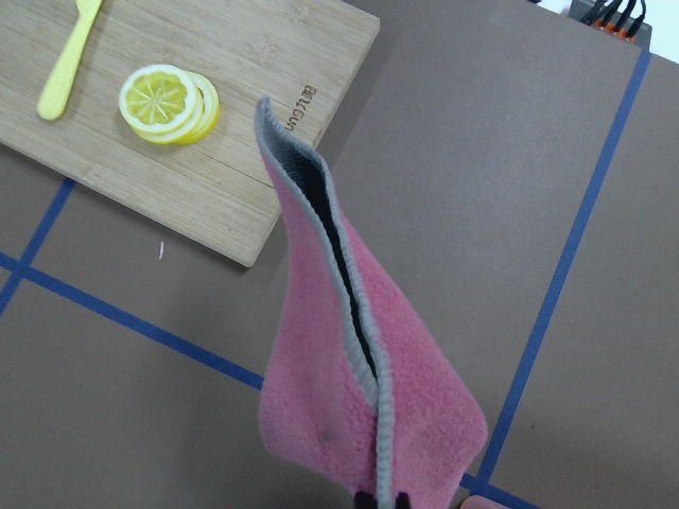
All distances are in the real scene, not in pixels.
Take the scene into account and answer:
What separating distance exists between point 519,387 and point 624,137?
0.763ft

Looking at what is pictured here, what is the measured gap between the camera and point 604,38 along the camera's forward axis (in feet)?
1.434

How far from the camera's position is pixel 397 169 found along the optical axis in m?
0.411

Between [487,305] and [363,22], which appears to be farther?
[363,22]

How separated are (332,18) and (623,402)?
39.1cm

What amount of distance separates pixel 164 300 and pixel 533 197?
1.022 feet

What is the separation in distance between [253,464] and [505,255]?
0.840ft

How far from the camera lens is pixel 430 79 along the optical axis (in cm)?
42.7

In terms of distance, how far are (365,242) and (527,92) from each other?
0.640 feet

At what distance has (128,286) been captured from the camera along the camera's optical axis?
1.281ft

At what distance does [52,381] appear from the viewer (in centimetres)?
37.6

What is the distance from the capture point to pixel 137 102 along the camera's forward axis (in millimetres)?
384

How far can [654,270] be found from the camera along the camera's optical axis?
1.307 feet

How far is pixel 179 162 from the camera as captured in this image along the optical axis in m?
0.394

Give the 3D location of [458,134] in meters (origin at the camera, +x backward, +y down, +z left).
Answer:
(-0.418, -0.101, -0.101)

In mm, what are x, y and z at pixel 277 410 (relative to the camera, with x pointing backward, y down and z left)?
(-192, 62, 25)

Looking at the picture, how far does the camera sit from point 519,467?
369mm

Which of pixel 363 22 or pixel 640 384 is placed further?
pixel 363 22

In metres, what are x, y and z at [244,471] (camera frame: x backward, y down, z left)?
(-0.366, 0.163, 0.072)

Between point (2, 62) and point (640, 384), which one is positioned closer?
point (640, 384)

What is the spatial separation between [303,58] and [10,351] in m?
0.331
